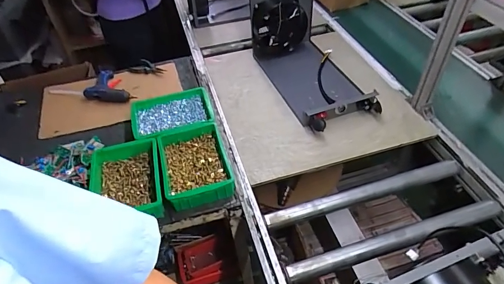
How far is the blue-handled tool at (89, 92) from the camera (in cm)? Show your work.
Edges: (48, 90), (127, 101)
Actual size parallel to the image plane ~ 29.3 cm
Size in pixels = sqrt((127 - 48)**2 + (101 - 90)**2) = 80 px
Focal length ~ 340 px
Depth = focal length * actual size / size in pixels = 340 * 29.3 / 80 = 124.5 cm
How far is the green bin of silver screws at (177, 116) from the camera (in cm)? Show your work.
Edges: (131, 122), (211, 104)
Actual size parallel to the image plane ~ 26.2 cm
Size in pixels = sqrt((211 - 131)**2 + (122 - 104)**2) = 82 px
Depth = focal length * actual size / size in pixels = 340 * 26.2 / 82 = 108.6 cm
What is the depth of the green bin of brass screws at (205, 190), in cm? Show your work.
Edges: (183, 130), (204, 205)
Actual size parallel to the image plane ~ 21.9 cm
Size in pixels = sqrt((204 - 183)**2 + (205 - 130)**2) = 78 px
Depth = focal length * actual size / size in pixels = 340 * 21.9 / 78 = 95.5 cm
